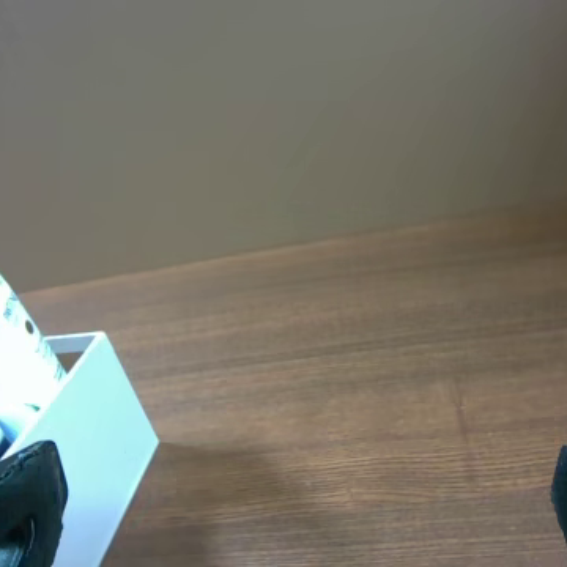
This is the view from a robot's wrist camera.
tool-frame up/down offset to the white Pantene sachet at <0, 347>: Down 7.3 cm.
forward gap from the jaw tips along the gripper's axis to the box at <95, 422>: 17.4 cm.
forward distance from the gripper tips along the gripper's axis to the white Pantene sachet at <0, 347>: 15.9 cm.
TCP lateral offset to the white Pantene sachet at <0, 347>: Left 17.3 cm.
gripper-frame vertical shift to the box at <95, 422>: Down 13.7 cm.
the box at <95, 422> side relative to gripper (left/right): Left.
